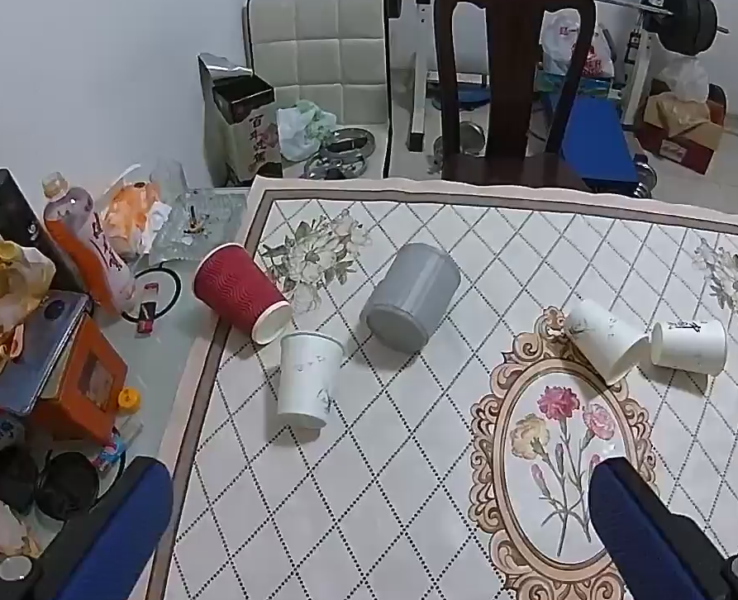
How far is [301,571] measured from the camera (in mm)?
443

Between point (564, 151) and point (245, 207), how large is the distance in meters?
1.290

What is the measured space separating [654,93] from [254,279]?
7.281 ft

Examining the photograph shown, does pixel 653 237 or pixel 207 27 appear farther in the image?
pixel 207 27

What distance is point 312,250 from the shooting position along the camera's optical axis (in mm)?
708

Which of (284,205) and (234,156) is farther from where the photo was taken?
(234,156)

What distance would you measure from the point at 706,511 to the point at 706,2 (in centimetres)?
203.4

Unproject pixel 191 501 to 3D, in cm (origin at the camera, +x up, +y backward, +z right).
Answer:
(-21.5, -49.2, -19.2)

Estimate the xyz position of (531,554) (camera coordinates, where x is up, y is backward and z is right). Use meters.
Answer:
(-0.252, -0.439, 0.161)

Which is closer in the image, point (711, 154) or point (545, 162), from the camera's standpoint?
point (545, 162)

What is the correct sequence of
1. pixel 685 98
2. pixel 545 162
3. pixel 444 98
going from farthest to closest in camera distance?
pixel 685 98, pixel 545 162, pixel 444 98

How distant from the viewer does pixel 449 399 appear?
55.5 cm

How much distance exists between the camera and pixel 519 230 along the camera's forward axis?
2.341ft

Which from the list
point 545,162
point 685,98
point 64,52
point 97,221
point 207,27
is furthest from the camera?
point 685,98

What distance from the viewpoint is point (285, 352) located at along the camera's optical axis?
53.8 centimetres

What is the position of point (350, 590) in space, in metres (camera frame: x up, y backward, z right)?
(-0.277, -0.429, -0.018)

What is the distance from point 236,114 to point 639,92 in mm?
1862

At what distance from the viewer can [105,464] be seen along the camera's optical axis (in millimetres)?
513

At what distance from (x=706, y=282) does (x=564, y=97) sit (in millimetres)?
804

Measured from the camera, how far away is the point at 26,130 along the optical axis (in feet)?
1.844

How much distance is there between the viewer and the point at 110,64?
2.396ft

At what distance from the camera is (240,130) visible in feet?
3.669

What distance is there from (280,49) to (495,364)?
116.1 centimetres
